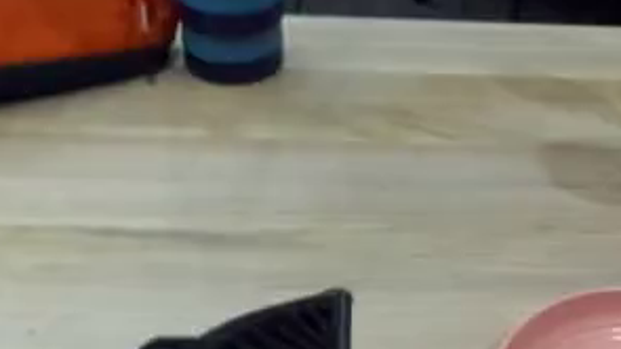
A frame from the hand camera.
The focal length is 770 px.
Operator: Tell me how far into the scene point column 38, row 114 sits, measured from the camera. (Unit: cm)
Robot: ~51.4 centimeters
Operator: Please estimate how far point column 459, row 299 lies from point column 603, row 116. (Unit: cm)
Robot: ~20.4 centimeters
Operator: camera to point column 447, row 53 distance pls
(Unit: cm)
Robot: ~57.7 centimeters
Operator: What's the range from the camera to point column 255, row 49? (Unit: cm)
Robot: ~55.0 centimeters
